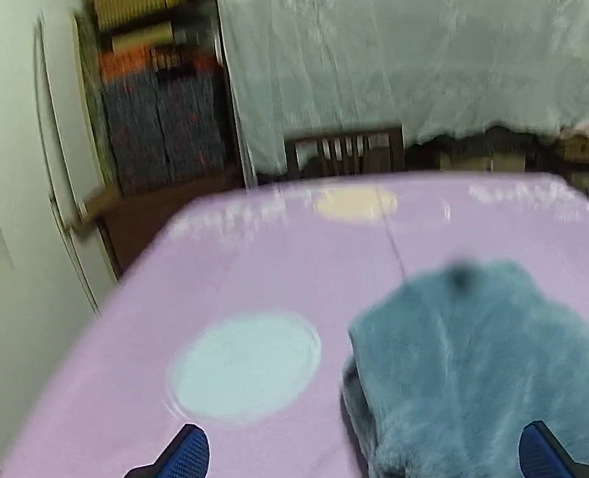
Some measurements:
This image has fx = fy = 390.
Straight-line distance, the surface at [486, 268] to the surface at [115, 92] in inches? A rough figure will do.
65 inches
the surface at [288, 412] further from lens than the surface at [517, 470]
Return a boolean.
true
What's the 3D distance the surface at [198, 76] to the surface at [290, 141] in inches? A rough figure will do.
25 inches
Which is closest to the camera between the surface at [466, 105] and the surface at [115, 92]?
the surface at [466, 105]
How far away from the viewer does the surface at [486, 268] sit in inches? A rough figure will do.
12 inches
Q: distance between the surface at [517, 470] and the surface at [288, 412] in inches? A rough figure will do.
8 inches
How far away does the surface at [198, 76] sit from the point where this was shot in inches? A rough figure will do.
56 inches
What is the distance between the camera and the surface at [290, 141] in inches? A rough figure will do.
43 inches
